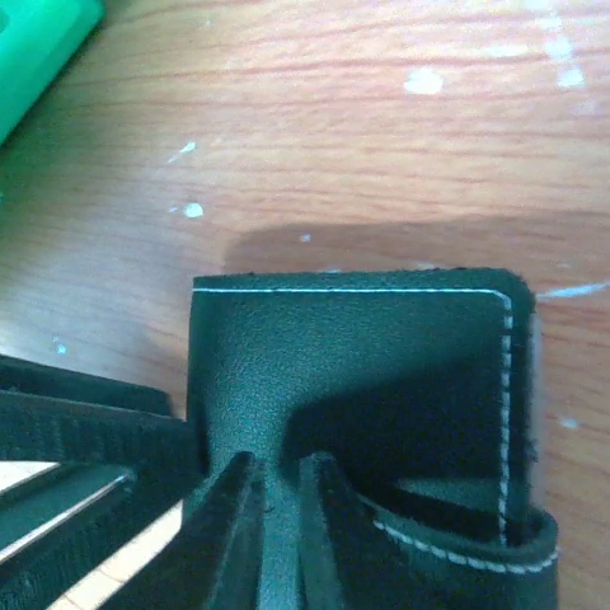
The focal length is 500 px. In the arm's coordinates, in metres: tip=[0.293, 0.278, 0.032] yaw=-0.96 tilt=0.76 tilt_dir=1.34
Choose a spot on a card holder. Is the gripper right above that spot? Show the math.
Card holder: at (345, 356)
Going straight down, the gripper lands at: (288, 472)
Gap right in the image ~ 0.011 m
Gap up in the image ~ 0.023 m
Image right, in the arm's axes = (cos(yaw), sin(yaw)) = (cos(-0.96), sin(-0.96)) = (0.574, -0.819)
Image up, in the arm's axes = (-sin(yaw), cos(yaw)) = (0.819, 0.574)
Move = gap right * image right + gap up * image up = 0.011 * (0.574, -0.819) + 0.023 * (0.819, 0.574) = (0.025, 0.004) m
New position = tip + move = (0.293, 0.278) + (0.025, 0.004) = (0.318, 0.282) m
Distance to move = sqrt(0.025**2 + 0.004**2) = 0.025 m
Lined up (within 0.02 m)? 0.025 >= 0.02, so no
